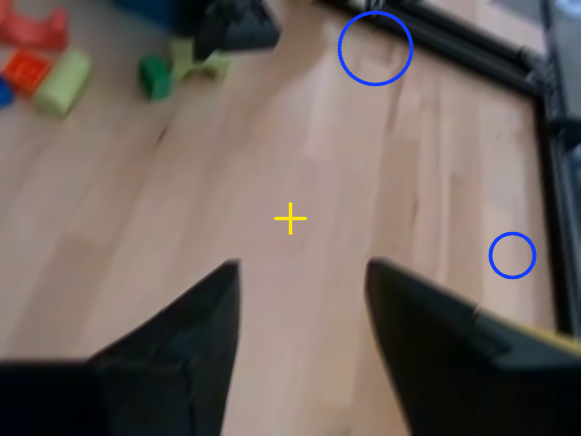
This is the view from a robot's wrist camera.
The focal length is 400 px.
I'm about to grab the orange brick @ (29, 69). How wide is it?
about 3.6 cm
